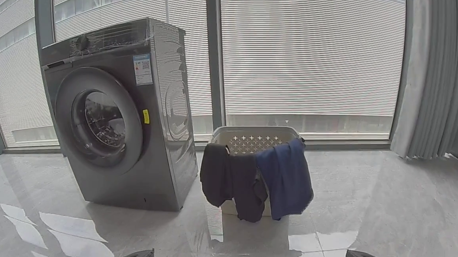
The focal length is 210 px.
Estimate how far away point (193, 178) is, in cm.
117.2
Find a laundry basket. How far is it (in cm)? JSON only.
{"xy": [242, 140], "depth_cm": 102.5}
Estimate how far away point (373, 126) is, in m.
1.584
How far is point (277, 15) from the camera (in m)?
1.256
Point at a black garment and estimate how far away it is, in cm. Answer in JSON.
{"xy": [226, 175], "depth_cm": 78.1}
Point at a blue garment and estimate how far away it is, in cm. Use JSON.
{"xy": [282, 165], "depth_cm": 74.3}
